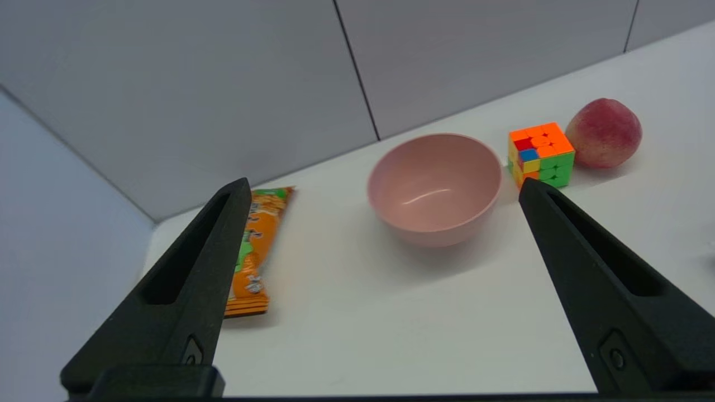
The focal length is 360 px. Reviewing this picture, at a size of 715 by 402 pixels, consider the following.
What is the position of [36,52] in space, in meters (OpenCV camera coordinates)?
(-0.371, -0.174, 0.407)

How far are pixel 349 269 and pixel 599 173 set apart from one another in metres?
0.324

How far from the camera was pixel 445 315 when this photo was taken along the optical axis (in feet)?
1.221

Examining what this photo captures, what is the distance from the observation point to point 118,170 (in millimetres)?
534

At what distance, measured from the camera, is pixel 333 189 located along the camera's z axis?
1.799 feet

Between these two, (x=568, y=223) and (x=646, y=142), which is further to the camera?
(x=646, y=142)

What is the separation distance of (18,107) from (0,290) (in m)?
0.229

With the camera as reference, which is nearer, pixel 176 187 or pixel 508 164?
pixel 508 164

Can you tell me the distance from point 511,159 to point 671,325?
40.6 cm

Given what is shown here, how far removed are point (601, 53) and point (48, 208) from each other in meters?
0.798

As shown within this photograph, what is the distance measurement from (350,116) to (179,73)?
0.234m

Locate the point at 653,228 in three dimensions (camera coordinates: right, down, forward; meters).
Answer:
(0.299, 0.023, 0.367)

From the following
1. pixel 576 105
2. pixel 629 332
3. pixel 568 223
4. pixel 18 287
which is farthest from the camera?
pixel 576 105

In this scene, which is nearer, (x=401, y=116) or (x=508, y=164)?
(x=508, y=164)

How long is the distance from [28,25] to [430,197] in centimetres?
49.4

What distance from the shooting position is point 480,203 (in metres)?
0.427

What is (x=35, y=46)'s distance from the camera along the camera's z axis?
1.320ft

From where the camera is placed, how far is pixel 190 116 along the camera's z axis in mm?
496

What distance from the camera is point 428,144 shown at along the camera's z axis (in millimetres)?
451

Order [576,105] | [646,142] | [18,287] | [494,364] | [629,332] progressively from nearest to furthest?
[629,332], [494,364], [18,287], [646,142], [576,105]

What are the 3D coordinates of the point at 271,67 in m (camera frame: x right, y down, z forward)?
(-0.120, -0.181, 0.468)

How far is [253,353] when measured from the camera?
408mm

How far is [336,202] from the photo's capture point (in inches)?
20.79
